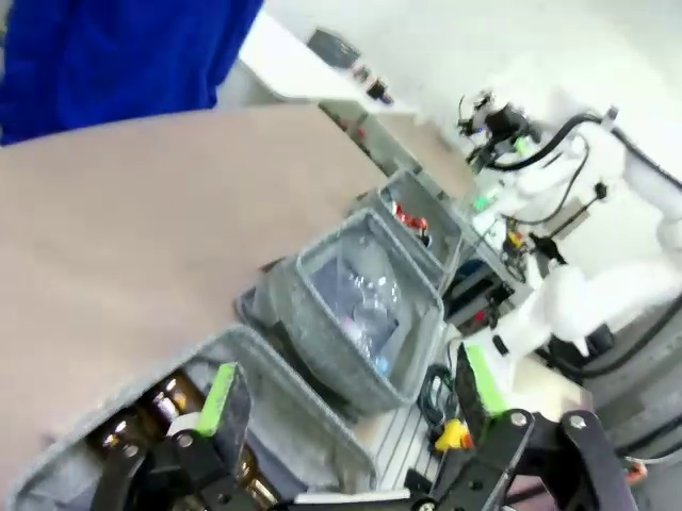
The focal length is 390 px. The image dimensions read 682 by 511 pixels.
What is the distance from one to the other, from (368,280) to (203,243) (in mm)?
293

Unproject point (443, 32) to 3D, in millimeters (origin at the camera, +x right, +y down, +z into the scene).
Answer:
(875, -1960, 2830)

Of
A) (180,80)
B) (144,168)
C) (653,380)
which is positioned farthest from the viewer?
(653,380)

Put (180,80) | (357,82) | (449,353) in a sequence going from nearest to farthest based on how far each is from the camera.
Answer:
(180,80)
(449,353)
(357,82)

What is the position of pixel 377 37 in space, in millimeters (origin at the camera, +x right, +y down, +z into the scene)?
(326, -2012, 3071)

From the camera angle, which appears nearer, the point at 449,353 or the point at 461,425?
the point at 461,425

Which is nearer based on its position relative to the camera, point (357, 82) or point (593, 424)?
point (593, 424)

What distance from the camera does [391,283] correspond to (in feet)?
2.21

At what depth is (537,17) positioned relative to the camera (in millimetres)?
2432

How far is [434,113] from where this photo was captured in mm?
3222

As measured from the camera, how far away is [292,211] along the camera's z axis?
666mm

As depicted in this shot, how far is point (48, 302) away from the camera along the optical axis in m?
0.30

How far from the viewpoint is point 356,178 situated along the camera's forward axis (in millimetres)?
931

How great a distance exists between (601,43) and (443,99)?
1.53 meters

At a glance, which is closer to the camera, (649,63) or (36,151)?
(36,151)

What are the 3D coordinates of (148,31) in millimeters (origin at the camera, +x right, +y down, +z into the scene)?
(-272, -325, 430)

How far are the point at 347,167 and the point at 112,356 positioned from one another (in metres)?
0.73

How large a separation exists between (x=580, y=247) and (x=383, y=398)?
11.050ft

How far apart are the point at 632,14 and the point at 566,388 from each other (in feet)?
9.04

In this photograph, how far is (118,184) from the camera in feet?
1.46

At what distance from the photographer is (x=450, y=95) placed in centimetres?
308.6

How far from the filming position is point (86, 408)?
27.4 cm

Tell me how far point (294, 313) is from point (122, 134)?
38.7 centimetres
